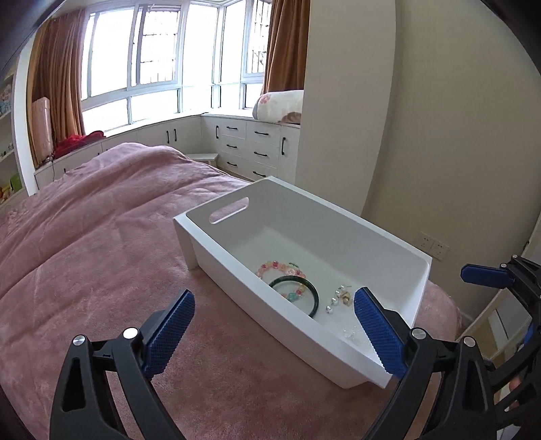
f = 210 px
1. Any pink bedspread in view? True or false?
true
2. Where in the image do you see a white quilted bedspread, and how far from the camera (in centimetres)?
I'd need a view that shows the white quilted bedspread, and this one doesn't.
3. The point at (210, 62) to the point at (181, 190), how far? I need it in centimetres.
The direct distance between the point at (210, 62) and the point at (181, 190) works out to 271.9 cm.
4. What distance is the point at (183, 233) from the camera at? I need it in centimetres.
The range from the camera to the point at (183, 233) is 26.0 cm.
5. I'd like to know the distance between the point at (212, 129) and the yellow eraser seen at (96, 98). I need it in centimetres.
No yellow eraser in view, so I can't say.
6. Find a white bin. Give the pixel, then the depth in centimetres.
(216, 257), 19.9 cm
